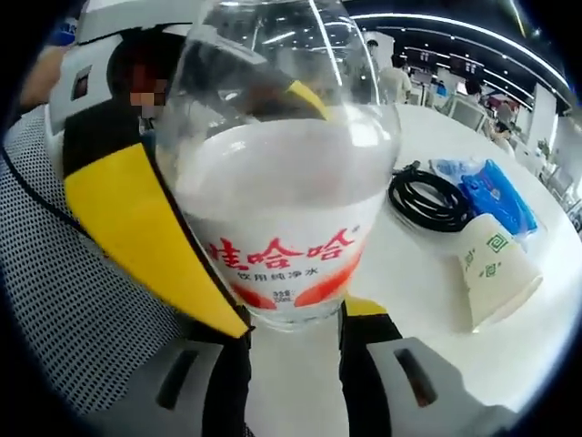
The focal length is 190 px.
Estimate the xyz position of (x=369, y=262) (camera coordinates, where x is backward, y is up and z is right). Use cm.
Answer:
(-14.4, -3.9, 6.2)

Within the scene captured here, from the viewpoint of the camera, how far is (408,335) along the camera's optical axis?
9.6cm

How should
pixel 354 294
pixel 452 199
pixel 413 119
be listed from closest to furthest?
1. pixel 354 294
2. pixel 452 199
3. pixel 413 119

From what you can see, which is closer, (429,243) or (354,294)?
(354,294)

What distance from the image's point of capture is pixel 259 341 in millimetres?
105

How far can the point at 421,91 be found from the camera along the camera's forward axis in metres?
2.27

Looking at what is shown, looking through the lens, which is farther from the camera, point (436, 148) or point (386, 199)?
point (436, 148)

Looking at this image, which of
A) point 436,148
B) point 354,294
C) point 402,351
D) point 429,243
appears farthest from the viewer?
point 436,148

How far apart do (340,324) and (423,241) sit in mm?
125

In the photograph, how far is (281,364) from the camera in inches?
3.65

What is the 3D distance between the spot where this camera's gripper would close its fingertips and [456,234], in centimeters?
17.1

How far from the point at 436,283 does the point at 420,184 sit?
143 millimetres

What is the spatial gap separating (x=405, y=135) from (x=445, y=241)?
1.040 ft

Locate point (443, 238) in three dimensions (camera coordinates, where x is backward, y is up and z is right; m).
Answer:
(-0.152, -0.023, 0.153)

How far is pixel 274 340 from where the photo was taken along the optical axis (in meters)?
0.10

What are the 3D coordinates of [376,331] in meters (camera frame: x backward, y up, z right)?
(-0.065, -0.050, 0.035)

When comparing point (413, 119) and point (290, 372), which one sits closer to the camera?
point (290, 372)

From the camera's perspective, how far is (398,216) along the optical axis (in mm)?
180

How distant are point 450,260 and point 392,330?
125 mm

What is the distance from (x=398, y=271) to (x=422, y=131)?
17.94 inches

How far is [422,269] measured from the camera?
13.3cm

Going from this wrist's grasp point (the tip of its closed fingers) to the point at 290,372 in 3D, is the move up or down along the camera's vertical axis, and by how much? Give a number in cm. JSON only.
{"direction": "down", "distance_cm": 4.1}

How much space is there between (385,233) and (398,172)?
0.324 feet

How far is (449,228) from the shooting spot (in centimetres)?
14.4

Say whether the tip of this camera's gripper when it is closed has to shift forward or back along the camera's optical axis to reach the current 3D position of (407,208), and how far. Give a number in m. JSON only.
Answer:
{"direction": "forward", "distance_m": 0.045}

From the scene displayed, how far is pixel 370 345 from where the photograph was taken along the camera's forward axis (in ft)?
0.18

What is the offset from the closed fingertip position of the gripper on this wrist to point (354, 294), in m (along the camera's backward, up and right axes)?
(0.002, -0.002, 0.032)
